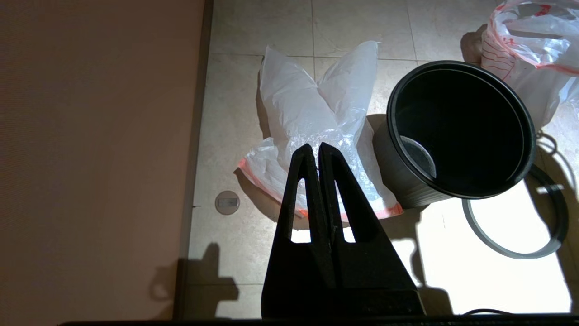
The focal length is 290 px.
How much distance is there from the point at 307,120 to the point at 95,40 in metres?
0.37

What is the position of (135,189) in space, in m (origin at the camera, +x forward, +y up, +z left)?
(0.454, -0.036, 0.238)

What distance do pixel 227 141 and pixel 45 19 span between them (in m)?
0.56

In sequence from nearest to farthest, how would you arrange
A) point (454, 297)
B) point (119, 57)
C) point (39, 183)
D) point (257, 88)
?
1. point (39, 183)
2. point (119, 57)
3. point (454, 297)
4. point (257, 88)

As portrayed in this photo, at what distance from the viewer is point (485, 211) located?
2.412 feet

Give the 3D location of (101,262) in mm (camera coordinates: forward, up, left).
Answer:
(364, -119, 235)

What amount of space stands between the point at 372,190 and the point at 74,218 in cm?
49.6

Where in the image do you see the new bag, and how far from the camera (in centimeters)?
(312, 113), 62.2 centimeters

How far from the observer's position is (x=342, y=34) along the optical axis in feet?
3.33

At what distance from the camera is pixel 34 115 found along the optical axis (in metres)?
0.26

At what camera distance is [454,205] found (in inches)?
29.08

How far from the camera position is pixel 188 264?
0.71m

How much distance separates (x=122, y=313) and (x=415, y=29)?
3.787 feet

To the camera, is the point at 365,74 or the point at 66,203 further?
the point at 365,74

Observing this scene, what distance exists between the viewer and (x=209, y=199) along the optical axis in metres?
0.77

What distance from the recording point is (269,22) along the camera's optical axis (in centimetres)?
100.6

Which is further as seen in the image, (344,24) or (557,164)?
(344,24)

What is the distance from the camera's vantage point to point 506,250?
708mm
